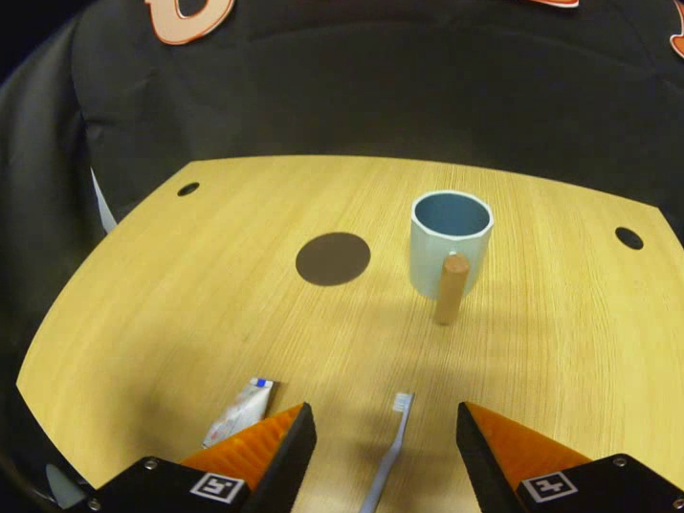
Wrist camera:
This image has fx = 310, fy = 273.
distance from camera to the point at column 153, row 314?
The point at column 153, row 314 sits about 339mm away.
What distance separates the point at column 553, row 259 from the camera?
Roughly 309mm.
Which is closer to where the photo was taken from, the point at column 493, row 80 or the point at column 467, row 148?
The point at column 493, row 80 is closer.
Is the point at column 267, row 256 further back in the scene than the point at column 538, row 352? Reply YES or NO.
YES
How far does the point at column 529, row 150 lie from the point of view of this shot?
Roughly 403mm.
